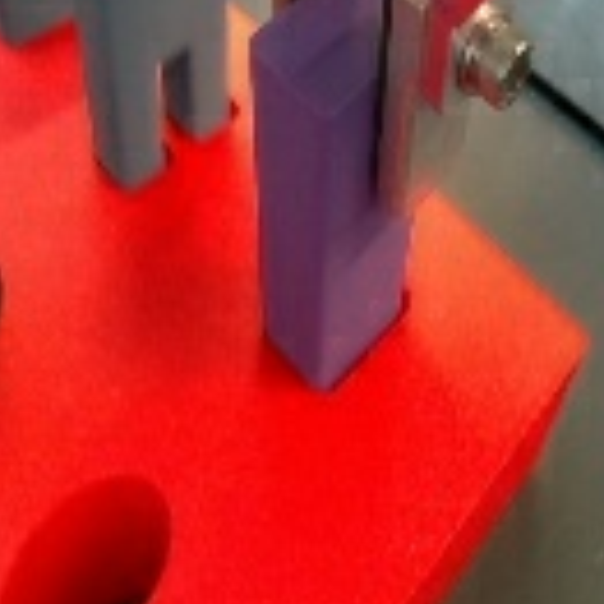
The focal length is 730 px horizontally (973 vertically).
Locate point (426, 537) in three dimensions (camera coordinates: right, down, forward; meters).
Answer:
(0.027, 0.038, 0.158)

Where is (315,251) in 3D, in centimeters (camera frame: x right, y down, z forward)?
(0.3, -0.8, 14.9)

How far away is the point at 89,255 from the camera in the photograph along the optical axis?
0.620 ft

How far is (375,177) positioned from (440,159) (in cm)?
1.3

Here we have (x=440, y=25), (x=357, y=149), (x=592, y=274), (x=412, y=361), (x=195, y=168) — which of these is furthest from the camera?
(x=592, y=274)

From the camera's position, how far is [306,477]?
163 millimetres

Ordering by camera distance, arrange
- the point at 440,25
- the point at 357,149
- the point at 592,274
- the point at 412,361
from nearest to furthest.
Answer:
the point at 440,25, the point at 357,149, the point at 412,361, the point at 592,274

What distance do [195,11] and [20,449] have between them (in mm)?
92

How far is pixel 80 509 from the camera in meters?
0.16

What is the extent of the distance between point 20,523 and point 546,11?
0.27 metres

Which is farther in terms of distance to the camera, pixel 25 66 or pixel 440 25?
pixel 25 66

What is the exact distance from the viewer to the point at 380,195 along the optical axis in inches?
5.71

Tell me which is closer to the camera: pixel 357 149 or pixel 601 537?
pixel 357 149

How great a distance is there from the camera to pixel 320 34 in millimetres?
132

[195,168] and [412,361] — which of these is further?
[195,168]

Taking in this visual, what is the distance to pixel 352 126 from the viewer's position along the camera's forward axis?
13.1cm

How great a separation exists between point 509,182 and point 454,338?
12.0 centimetres

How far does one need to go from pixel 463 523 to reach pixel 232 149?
0.10m

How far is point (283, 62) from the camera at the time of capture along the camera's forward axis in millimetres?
129

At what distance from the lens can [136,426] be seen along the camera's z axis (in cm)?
16.6

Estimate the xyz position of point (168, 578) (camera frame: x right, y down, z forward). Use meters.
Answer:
(-0.027, 0.042, 0.149)

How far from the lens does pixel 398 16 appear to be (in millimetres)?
115

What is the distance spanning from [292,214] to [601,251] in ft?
0.56
